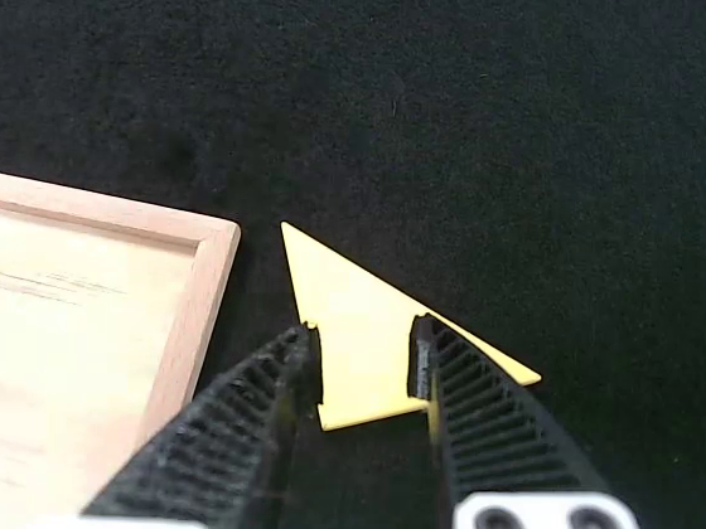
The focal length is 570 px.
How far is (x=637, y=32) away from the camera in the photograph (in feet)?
0.787

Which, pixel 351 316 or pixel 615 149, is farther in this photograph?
pixel 615 149

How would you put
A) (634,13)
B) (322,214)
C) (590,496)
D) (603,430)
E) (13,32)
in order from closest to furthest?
(590,496)
(603,430)
(322,214)
(13,32)
(634,13)

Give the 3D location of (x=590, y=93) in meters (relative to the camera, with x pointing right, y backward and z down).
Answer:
(0.094, -0.226, -0.068)

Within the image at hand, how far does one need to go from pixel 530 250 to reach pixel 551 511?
0.132 m

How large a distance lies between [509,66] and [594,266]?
0.088 metres

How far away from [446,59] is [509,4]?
1.66 inches

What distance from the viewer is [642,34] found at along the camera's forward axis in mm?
240

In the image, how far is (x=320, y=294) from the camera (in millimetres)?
188

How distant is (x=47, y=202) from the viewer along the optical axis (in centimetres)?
19.3

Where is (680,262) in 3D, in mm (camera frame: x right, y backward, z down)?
(116, -201, -1)

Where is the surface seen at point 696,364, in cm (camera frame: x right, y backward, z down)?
(11.3, -18.8, 3.3)

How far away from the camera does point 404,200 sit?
0.204 metres

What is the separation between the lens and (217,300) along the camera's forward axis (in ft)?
0.606

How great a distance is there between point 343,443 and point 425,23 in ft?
0.554

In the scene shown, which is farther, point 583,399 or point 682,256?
point 682,256

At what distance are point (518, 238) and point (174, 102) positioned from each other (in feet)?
0.444

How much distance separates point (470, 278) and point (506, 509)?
0.397 feet

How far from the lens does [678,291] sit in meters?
0.197

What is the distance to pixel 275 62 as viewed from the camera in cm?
22.4

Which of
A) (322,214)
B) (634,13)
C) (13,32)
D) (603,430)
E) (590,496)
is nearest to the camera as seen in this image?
(590,496)

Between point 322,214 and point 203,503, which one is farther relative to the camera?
point 322,214

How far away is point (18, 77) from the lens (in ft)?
0.705
